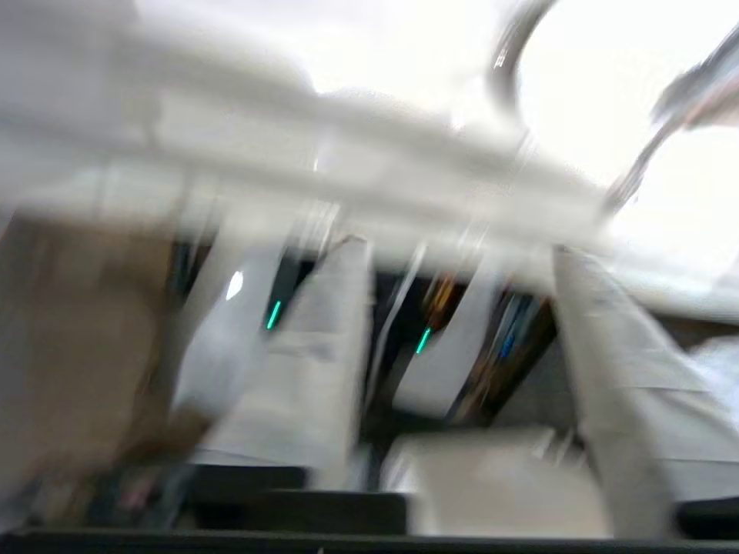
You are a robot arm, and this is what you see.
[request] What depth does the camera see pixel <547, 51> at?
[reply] About 454 millimetres.
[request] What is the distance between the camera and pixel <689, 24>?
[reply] About 485 millimetres.
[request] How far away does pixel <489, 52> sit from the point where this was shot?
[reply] About 434 millimetres.
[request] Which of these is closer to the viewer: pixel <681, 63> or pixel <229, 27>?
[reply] Pixel <229, 27>.
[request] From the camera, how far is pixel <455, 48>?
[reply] About 425 millimetres.
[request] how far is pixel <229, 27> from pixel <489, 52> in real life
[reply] About 214 millimetres.
